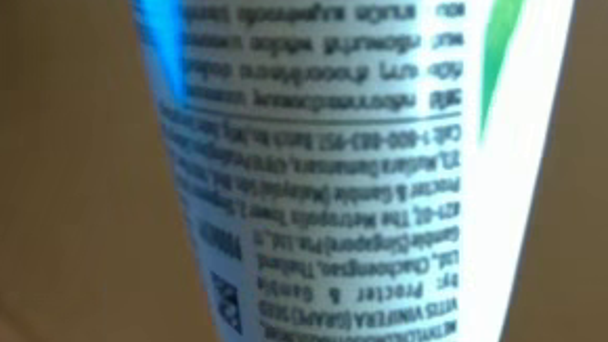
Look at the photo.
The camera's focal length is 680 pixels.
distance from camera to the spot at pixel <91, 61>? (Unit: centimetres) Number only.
26.7
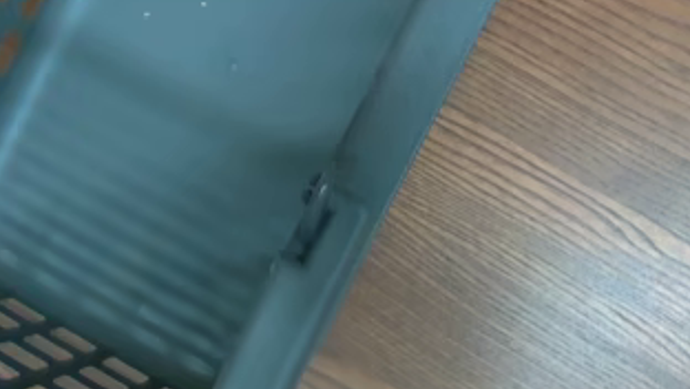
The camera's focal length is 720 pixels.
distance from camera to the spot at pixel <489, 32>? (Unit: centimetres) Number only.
44.0
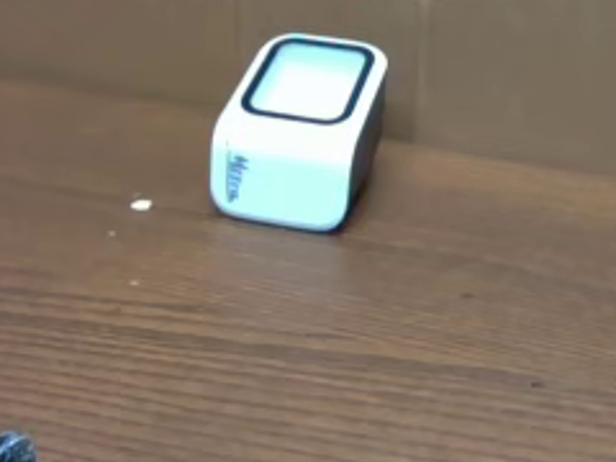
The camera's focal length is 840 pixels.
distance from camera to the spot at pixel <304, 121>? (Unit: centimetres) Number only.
51.9
